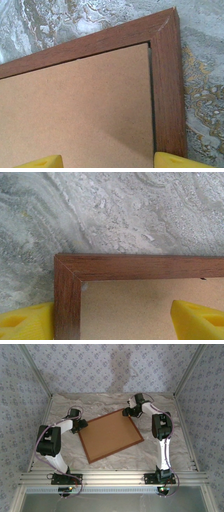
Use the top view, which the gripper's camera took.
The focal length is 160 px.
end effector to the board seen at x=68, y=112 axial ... 5 cm
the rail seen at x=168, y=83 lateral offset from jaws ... right by 4 cm
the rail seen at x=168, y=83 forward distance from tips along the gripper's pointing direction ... 2 cm
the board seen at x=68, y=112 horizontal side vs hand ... left
